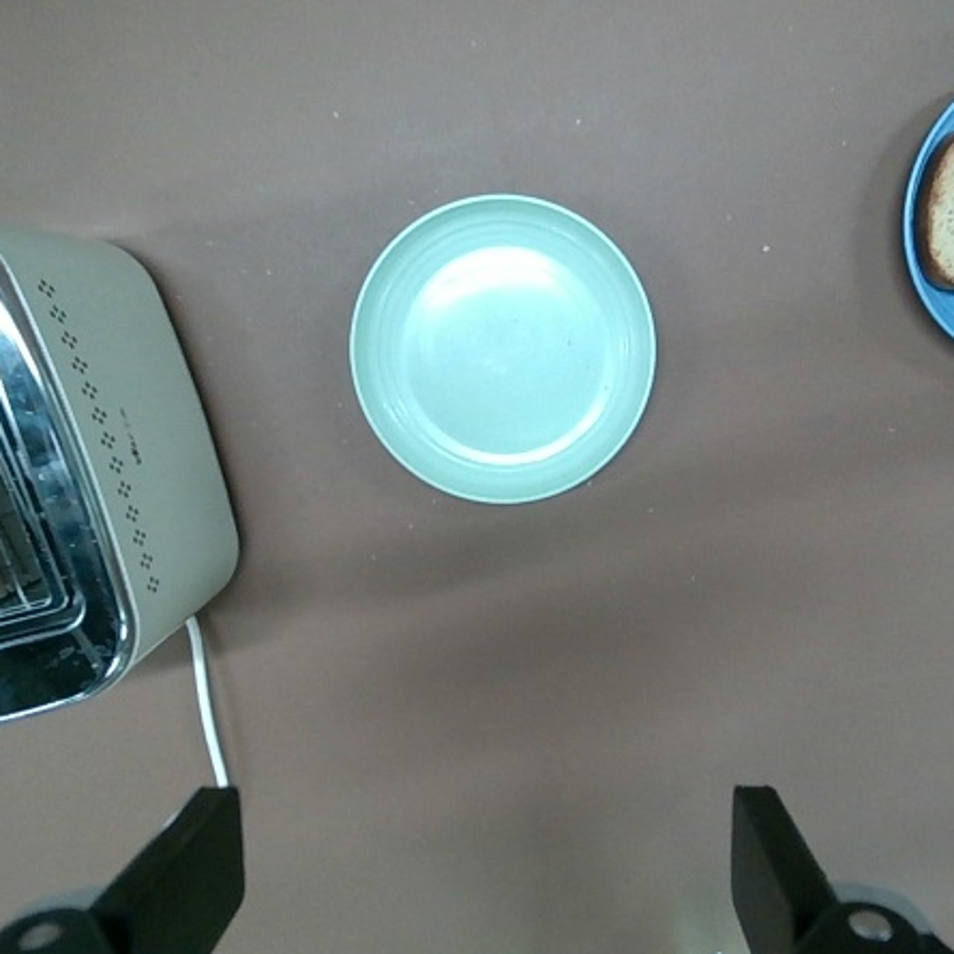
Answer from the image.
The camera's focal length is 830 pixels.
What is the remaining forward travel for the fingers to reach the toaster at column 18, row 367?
About 0.226 m.
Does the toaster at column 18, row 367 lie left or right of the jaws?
I'm going with left.
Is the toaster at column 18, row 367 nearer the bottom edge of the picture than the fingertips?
No.
